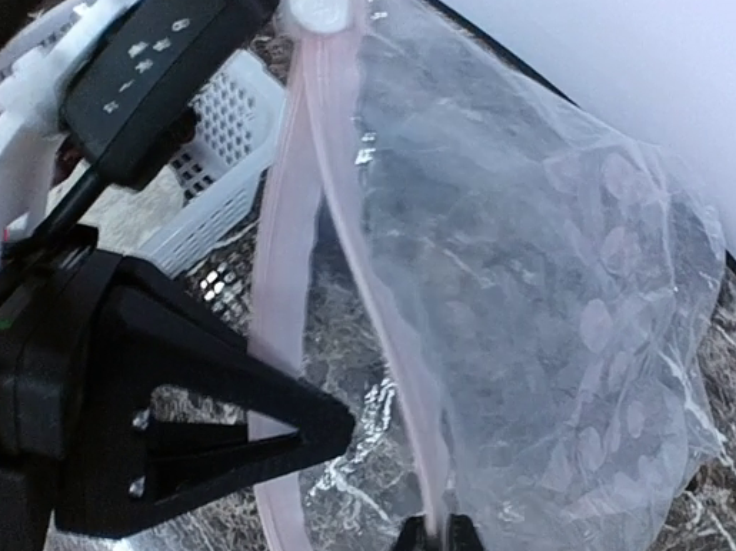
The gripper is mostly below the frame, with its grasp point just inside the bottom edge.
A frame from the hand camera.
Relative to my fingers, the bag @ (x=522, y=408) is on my right.
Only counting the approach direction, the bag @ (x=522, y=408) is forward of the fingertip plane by 178 mm.
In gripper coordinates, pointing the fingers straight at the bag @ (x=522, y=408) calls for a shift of 53 mm right and 113 mm down.
